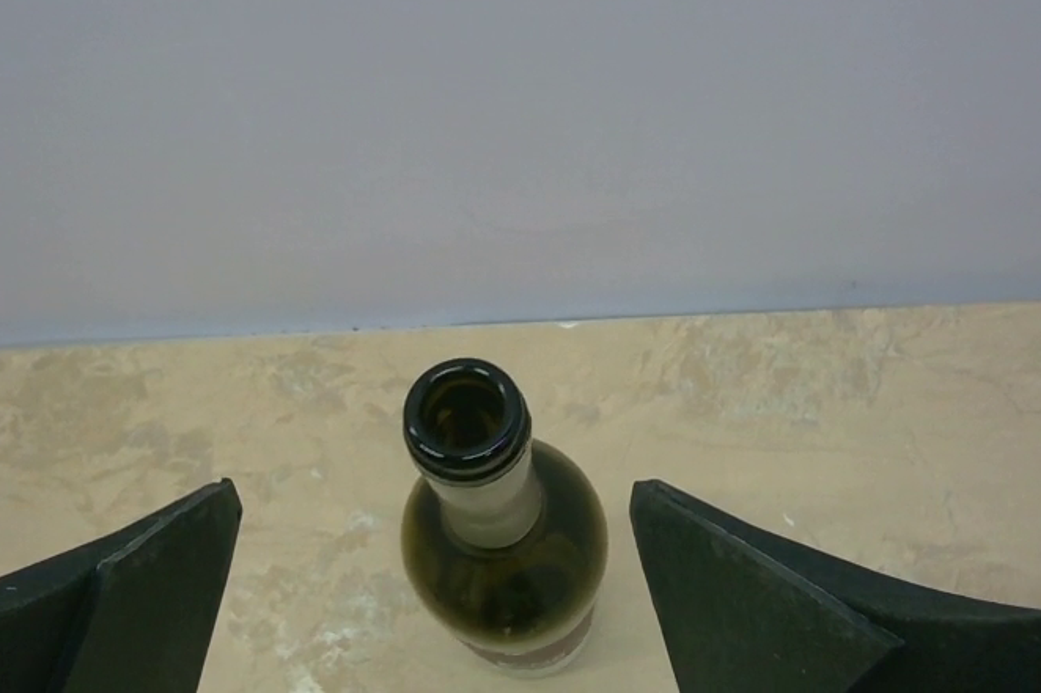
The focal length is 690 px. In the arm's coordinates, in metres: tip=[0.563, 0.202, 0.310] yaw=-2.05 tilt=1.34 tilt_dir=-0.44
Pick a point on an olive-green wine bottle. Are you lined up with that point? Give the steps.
Olive-green wine bottle: pixel (503, 531)
Going straight down, the gripper lands at: (442, 509)
Offset right in the picture: about 0.010 m
Offset up in the picture: about 0.006 m (measured in the arm's xy plane; from this camera angle, the point appears below the landing spot)
Picture right, in the arm's axes = (cos(yaw), sin(yaw)) = (cos(-2.05), sin(-2.05)) = (-0.461, -0.887)
Picture up, in the arm's axes = (-sin(yaw), cos(yaw)) = (0.887, -0.461)
Move = offset right * picture right + offset up * picture up = 0.010 * (-0.461, -0.887) + 0.006 * (0.887, -0.461) = (0.001, -0.012) m
Target = tip + move = (0.563, 0.202) + (0.001, -0.012) = (0.564, 0.190) m
Length of the move = sqrt(0.001^2 + (-0.012)^2) = 0.012 m
Lined up (within 0.02 m)? 0.012 < 0.02, so yes
